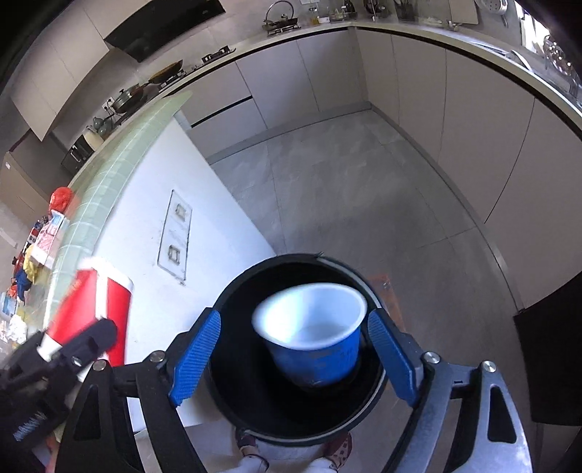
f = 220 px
(1) How far is the black bin @ (232, 381) from me, looking through this camera? Report lengths in cm.
Solution: That's 27.3 cm.
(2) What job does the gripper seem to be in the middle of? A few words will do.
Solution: Dropping something into a bin
(3) From the camera, how far is the surface at (379, 151)? Report lengths in cm.
Solution: The camera is 125.0 cm from the surface at (379, 151).
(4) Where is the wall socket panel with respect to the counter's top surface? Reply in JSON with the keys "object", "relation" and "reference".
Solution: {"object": "wall socket panel", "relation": "under", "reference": "counter's top surface"}
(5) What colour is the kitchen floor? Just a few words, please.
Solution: Grey
